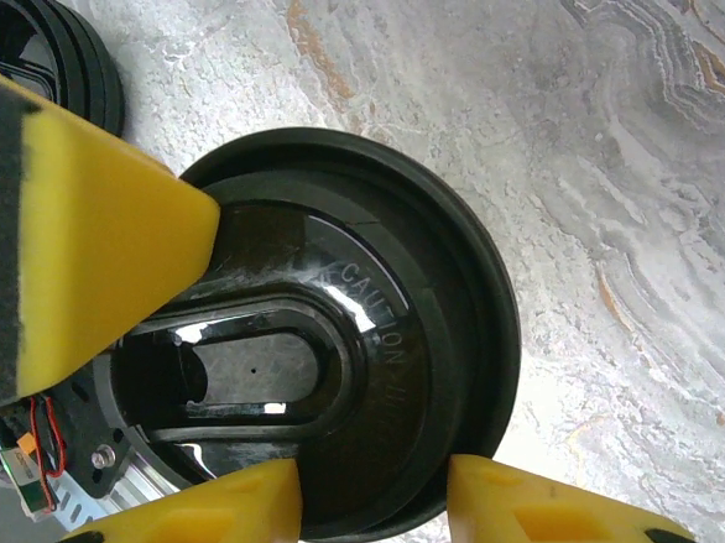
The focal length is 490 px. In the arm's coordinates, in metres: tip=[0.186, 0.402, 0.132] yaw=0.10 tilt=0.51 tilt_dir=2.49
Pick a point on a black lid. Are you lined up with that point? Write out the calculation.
Black lid: at (343, 309)
Spot straight below the gripper: (374, 480)
Offset right in the picture ~ -0.004 m
Offset up in the picture ~ 0.034 m
Picture right, in the arm's axes = (cos(yaw), sin(yaw)) = (cos(0.10), sin(0.10)) = (0.995, 0.100)
Picture up, in the arm's axes = (-sin(yaw), cos(yaw)) = (-0.100, 0.995)
Move = offset right * picture right + offset up * picture up = -0.004 * (0.995, 0.100) + 0.034 * (-0.100, 0.995) = (-0.007, 0.033) m
Goal = tip + move = (0.186, 0.402) + (-0.007, 0.033) = (0.179, 0.435) m
Length of the move = sqrt((-0.007)**2 + 0.033**2) = 0.034 m
Lined up (within 0.02 m)? 0.034 >= 0.02, so no
